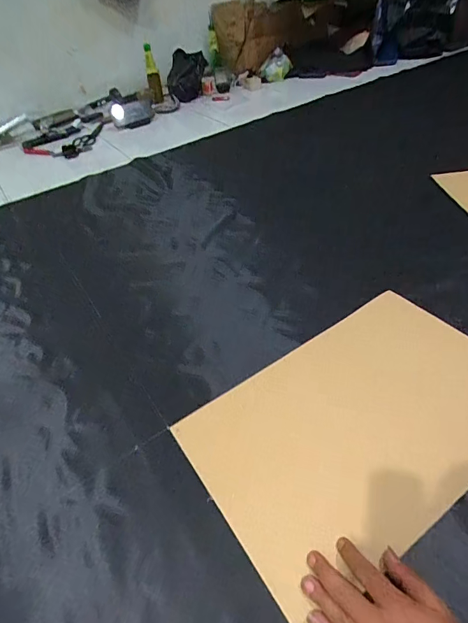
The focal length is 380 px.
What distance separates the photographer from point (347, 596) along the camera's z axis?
34.7cm

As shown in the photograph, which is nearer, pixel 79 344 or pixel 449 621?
pixel 449 621

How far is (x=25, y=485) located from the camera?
0.490m

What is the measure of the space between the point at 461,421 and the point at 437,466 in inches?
3.15

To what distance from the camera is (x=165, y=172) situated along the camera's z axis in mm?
1077

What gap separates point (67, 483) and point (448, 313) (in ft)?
2.095

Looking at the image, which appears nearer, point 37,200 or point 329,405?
point 329,405

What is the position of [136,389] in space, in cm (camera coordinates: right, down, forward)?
(-14.8, 11.8, 57.3)

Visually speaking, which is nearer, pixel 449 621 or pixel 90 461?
pixel 449 621

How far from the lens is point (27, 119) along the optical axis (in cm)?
141.0

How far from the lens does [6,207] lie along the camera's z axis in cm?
101.0

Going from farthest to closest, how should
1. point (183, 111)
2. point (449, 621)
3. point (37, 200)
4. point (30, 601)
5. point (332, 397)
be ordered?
point (183, 111)
point (37, 200)
point (332, 397)
point (30, 601)
point (449, 621)

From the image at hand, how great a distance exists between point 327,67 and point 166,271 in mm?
1582

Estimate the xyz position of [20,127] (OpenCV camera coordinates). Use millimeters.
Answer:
(-792, -683, 1405)

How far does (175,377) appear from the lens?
1.967 feet

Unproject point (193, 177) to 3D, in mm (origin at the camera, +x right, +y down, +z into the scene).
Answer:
(-110, -364, 1027)

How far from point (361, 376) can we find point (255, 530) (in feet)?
0.883

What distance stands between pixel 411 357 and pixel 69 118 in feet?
4.887

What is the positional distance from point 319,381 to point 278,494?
0.181m

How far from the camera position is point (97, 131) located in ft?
4.464

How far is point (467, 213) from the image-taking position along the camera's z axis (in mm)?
824

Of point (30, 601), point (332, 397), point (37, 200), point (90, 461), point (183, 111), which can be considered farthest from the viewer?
point (183, 111)

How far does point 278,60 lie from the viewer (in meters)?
1.597
